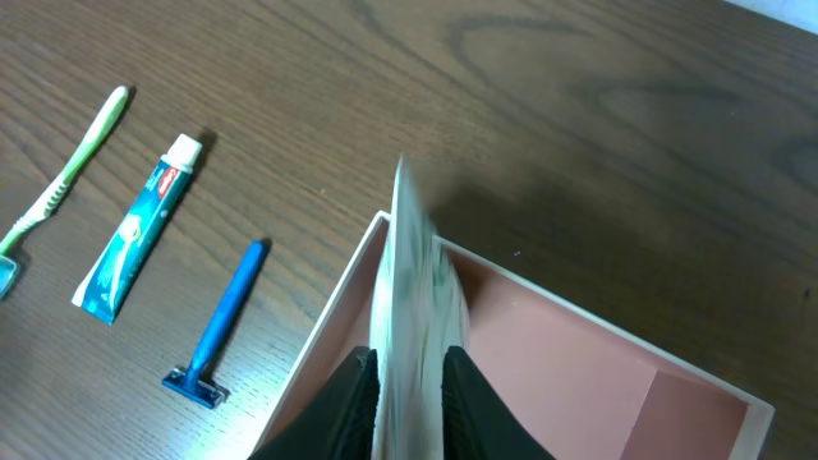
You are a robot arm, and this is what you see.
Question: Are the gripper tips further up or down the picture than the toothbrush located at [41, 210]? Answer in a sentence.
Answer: In the picture, the gripper tips appear further down.

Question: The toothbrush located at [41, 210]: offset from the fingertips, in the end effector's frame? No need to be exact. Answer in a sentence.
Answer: It's 27 cm to the left, 4 cm down and 21 cm forward in the gripper's frame.

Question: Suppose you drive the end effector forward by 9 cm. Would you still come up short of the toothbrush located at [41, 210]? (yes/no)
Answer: yes

